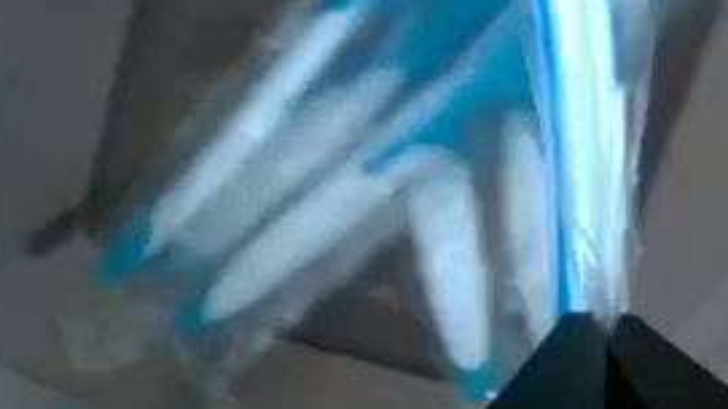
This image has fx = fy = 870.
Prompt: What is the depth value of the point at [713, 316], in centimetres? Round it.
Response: It's 20 centimetres away.

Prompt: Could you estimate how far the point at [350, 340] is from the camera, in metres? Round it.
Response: Close to 0.21 metres.

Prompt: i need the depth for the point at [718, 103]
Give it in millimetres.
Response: About 191 millimetres.

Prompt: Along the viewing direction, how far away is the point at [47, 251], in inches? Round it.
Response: Around 8 inches.

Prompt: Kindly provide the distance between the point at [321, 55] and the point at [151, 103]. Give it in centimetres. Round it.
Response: Approximately 4 centimetres.

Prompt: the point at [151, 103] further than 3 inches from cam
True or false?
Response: True

